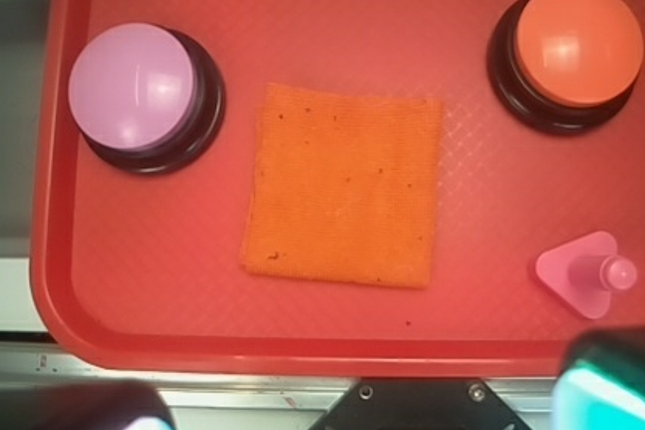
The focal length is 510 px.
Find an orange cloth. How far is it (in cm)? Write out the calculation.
Position in the image: (345, 166)
Edge pixels: (334, 281), (351, 98)
Size in the image = √((351 - 334)² + (281 - 98)²) = 184 px
Real size ≈ 10.3 cm
Depth = focal length × real size / size in the image = 510 × 10.3 / 184 = 28.5 cm
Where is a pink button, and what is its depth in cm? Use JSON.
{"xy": [132, 82], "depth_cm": 26.6}
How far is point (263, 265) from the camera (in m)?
0.28
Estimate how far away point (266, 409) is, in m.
0.29
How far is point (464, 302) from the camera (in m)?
0.29
